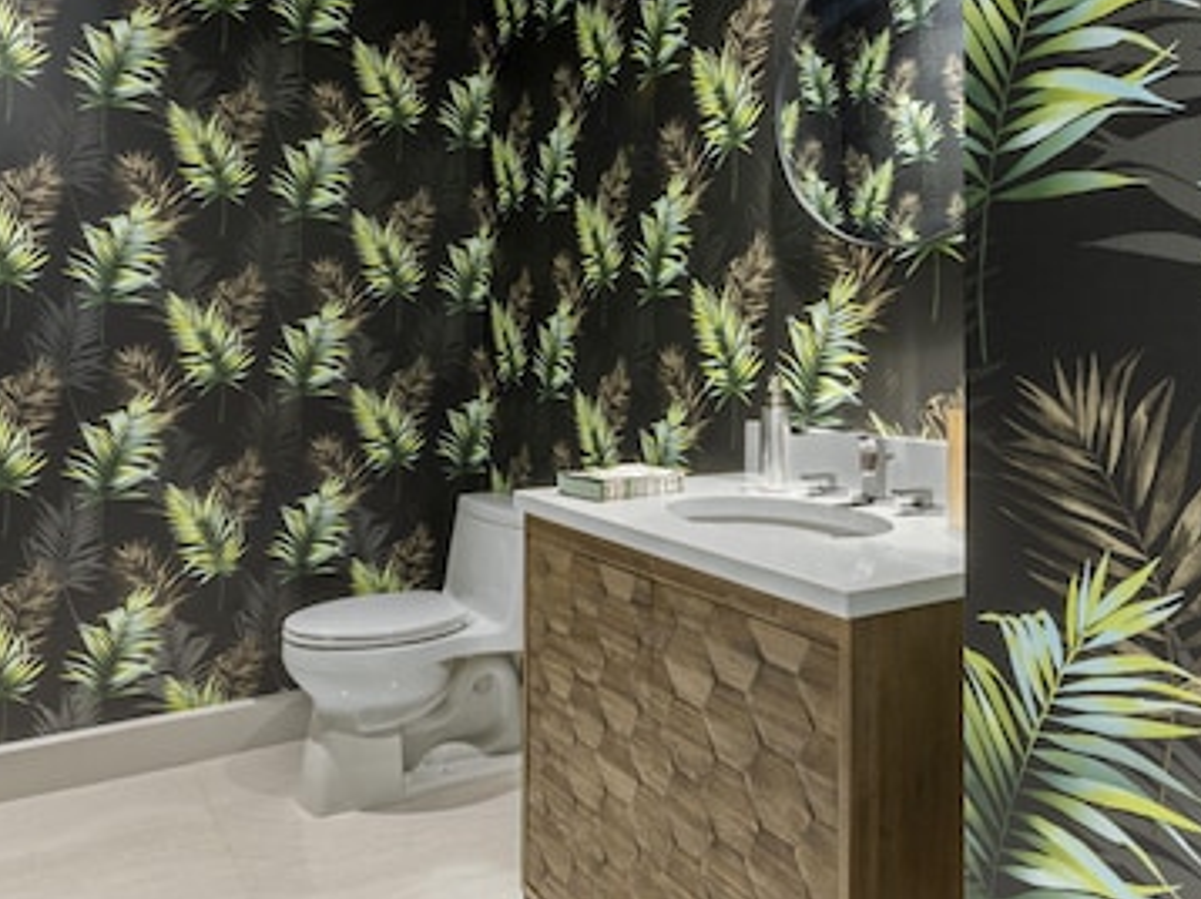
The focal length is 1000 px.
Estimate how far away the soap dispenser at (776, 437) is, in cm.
190.6
